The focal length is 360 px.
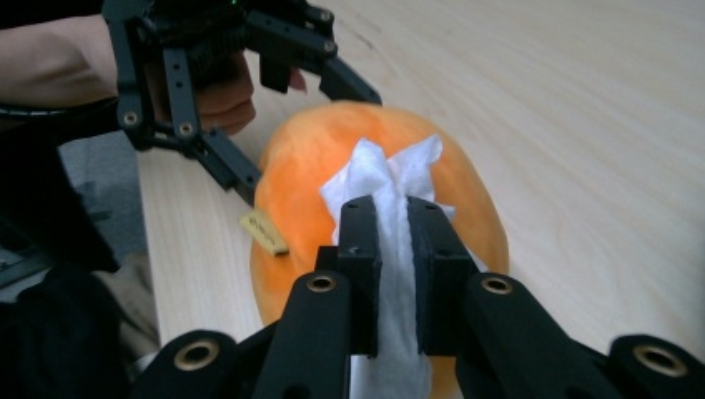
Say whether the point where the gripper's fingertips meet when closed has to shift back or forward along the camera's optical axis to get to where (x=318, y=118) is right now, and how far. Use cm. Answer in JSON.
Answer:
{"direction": "forward", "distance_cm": 4.1}

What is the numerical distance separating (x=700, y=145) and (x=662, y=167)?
3.6 cm

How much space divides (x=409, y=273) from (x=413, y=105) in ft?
0.853

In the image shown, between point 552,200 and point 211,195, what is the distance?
249 millimetres

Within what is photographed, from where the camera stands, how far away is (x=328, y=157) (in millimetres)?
129

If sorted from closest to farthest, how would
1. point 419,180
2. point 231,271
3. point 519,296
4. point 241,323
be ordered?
point 519,296, point 419,180, point 241,323, point 231,271

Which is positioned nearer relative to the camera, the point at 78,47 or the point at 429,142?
the point at 429,142

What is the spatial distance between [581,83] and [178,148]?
320mm

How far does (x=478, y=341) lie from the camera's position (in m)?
0.064

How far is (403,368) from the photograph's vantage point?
0.260ft

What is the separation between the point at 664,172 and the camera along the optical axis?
0.239 m

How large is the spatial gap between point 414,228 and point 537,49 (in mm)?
345

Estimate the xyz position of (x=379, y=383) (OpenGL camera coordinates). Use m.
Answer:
(0.006, -0.040, -0.078)

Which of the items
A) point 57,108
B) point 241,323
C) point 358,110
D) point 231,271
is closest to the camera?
point 358,110

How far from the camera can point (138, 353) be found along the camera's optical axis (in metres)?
0.298

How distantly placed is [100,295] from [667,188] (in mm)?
449

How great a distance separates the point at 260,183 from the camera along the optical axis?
0.145 meters

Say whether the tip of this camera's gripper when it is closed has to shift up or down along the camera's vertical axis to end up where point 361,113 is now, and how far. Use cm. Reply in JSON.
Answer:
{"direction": "up", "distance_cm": 4.4}

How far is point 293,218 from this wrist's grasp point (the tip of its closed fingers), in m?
0.028

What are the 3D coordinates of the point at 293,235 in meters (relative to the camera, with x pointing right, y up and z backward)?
(-0.018, -0.011, -0.113)

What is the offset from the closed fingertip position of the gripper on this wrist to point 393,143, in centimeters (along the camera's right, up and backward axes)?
(0.6, 2.7, -2.1)

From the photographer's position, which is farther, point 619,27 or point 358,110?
point 619,27

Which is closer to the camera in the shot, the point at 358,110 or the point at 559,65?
the point at 358,110

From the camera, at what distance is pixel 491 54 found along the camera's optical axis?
355 mm

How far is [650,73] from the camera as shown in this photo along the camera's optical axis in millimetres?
302

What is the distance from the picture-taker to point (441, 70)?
350 mm

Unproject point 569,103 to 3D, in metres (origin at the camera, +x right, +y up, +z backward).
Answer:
(0.178, 0.078, -0.294)
